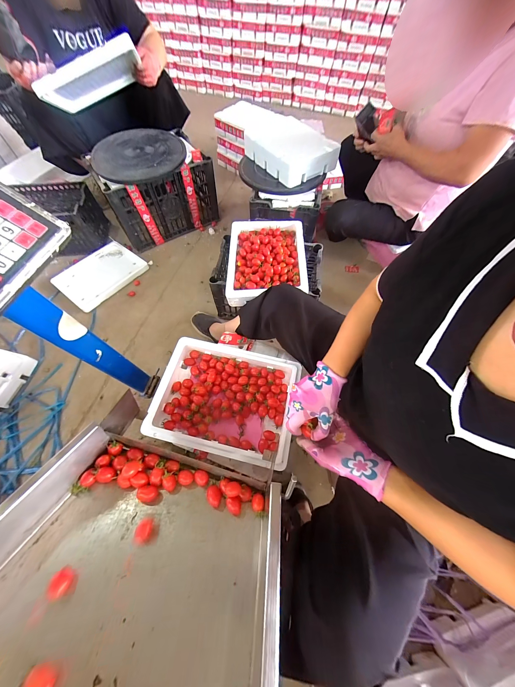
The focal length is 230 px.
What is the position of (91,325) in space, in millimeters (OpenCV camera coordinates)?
(-705, -77, 963)

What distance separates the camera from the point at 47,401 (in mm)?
798

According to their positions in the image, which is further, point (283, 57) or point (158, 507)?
point (283, 57)

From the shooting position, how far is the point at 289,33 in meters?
1.457

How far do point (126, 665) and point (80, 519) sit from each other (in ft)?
0.597

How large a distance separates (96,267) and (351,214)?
3.731ft

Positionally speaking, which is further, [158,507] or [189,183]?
[189,183]

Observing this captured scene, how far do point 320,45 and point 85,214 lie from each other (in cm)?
190.8

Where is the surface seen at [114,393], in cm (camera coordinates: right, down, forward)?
(-52.1, 18.1, 82.4)

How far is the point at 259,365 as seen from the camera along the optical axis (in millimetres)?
633

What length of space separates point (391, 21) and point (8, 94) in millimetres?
2250

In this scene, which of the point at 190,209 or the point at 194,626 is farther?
the point at 190,209

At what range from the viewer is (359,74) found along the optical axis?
1.587 m

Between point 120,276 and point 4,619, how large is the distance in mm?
1057

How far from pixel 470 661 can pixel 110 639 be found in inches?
28.55

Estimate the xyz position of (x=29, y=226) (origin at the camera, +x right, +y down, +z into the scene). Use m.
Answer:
(-0.316, -0.162, 0.315)

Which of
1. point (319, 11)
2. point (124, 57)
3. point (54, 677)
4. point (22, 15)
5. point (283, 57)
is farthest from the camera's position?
point (283, 57)

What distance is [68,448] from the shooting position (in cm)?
35.9

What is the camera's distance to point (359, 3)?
4.460 ft

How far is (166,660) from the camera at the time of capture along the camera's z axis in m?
0.266

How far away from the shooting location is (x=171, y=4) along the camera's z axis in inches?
51.90

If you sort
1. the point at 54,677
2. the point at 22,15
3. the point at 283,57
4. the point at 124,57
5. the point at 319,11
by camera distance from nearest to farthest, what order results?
the point at 54,677
the point at 124,57
the point at 22,15
the point at 319,11
the point at 283,57

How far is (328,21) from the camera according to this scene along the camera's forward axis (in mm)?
1434
